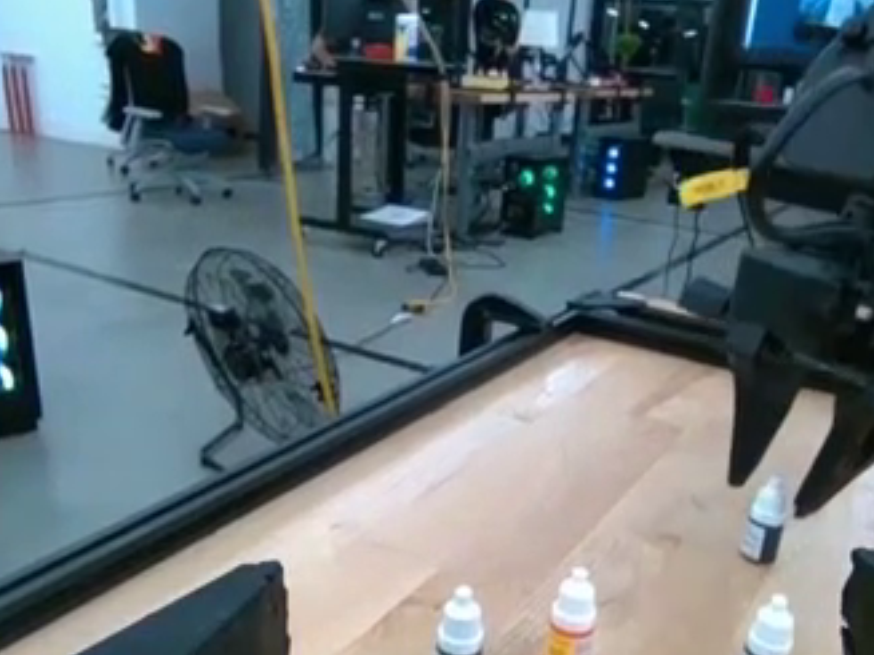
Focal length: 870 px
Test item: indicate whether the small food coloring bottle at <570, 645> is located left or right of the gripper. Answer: Right, as far as I can tell.
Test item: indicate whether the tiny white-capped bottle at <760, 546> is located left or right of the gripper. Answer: Right, as far as I can tell.
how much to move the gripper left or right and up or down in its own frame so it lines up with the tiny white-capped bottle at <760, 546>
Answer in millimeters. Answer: The sideways and vertical offset from the gripper's axis to the tiny white-capped bottle at <760, 546> is 139 millimeters to the right and 164 millimeters down.
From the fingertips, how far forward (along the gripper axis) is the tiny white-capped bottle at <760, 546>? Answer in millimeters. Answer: 319 millimeters ahead.
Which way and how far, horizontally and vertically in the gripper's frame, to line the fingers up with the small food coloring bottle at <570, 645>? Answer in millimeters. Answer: The gripper should go 27 millimeters to the right and 155 millimeters down.
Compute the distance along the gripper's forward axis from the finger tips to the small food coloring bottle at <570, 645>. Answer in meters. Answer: I'd say 0.214 meters.
